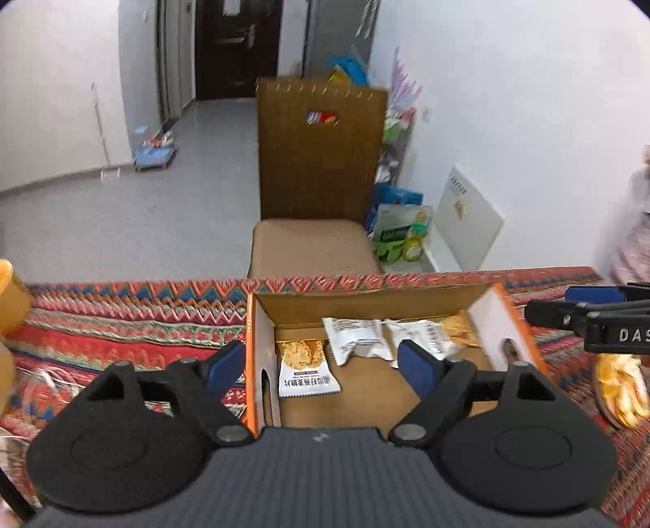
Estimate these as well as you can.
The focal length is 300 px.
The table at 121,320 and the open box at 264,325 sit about 0.212 m from each other.
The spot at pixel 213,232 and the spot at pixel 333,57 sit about 1.835 m from each other.
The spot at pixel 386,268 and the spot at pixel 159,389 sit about 1.563 m from each other.
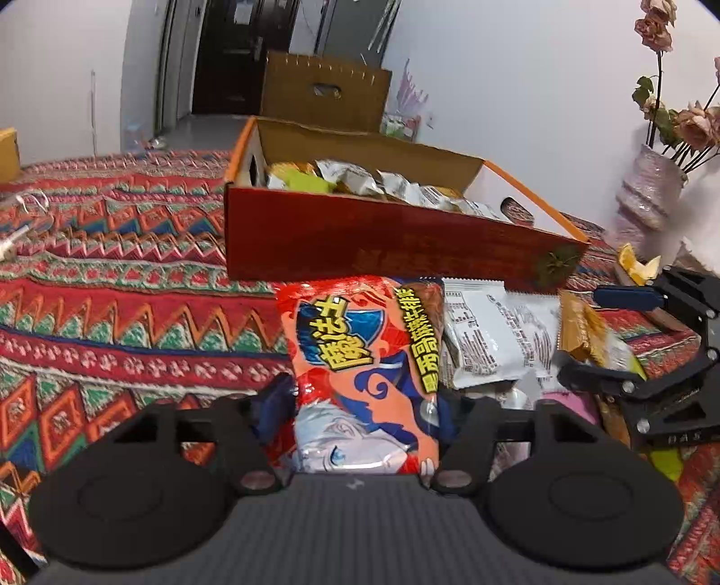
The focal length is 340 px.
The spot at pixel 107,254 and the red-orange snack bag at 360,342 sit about 0.215 m from each other.
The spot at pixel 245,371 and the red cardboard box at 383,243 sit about 0.124 m from each other.
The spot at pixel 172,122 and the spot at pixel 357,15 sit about 2.411 m from each other.
